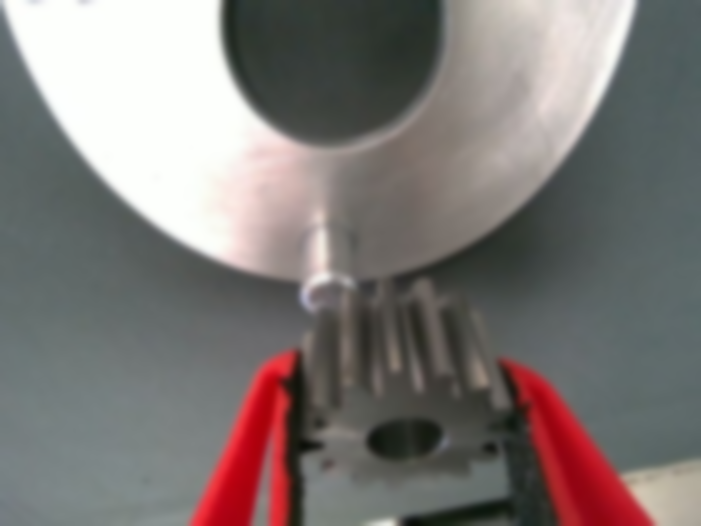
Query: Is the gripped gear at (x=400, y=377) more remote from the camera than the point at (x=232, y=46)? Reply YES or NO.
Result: NO
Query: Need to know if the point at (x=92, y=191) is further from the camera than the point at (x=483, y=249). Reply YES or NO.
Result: NO
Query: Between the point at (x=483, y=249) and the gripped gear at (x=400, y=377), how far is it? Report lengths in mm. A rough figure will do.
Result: about 80 millimeters
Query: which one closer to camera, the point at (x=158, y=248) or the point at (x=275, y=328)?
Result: the point at (x=158, y=248)
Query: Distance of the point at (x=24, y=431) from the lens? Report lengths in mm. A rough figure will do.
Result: about 171 millimeters
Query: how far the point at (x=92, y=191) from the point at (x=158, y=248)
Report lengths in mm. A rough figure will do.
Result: about 23 millimeters
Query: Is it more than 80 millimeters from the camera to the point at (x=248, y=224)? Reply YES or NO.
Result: YES
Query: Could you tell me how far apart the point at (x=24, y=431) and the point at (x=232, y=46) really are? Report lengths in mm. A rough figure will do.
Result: about 175 millimeters
